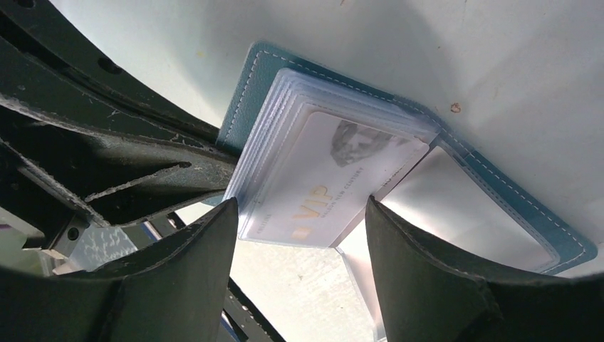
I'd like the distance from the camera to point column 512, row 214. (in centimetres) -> 12.8 cm.
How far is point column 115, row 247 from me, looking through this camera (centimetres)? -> 44.0 cm.
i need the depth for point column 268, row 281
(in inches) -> 10.1 in.
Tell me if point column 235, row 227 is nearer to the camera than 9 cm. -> Nope.
